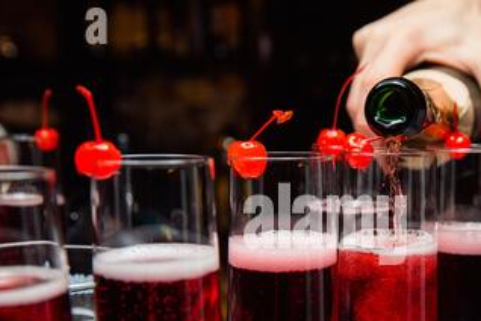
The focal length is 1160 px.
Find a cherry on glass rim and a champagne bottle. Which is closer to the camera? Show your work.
Cherry on glass rim: pixel (254, 149), depth ≈ 53.6 cm
Champagne bottle: pixel (427, 105), depth ≈ 61.0 cm
Compare the depths: 53.6 < 61.0
Closer: cherry on glass rim
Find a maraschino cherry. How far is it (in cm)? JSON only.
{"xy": [96, 149], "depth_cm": 49.4}
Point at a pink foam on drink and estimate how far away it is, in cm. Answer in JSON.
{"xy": [158, 262], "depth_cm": 50.4}
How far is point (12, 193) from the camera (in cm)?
45.8
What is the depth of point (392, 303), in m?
0.582
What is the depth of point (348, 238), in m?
0.591
